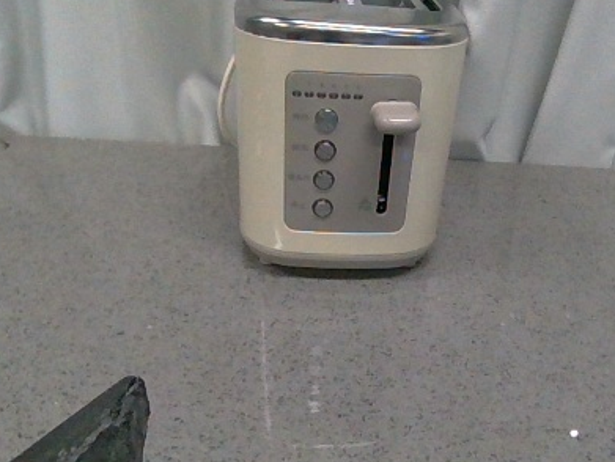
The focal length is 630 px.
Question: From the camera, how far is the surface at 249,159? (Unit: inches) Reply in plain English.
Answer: The surface at 249,159 sits 17 inches from the camera.

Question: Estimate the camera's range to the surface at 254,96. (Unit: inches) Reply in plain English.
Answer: Along the camera's viewing axis, the surface at 254,96 is 16 inches out.

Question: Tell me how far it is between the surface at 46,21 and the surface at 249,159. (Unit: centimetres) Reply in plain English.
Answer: The distance separating the surface at 46,21 and the surface at 249,159 is roughly 35 centimetres.

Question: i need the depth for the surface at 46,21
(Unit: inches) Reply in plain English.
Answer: The z-distance from the camera to the surface at 46,21 is 26 inches.

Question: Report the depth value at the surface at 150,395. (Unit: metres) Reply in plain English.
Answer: In camera coordinates, the surface at 150,395 has a depth of 0.37 metres.

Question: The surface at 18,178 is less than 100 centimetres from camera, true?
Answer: Yes

